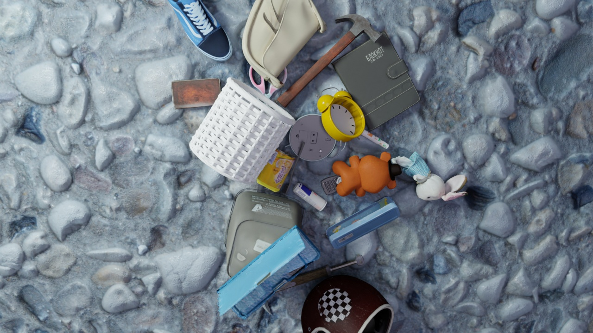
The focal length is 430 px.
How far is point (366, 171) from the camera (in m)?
1.060
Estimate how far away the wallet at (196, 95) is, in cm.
108.7
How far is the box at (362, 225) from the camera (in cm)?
117.4
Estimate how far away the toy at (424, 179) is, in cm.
113.4
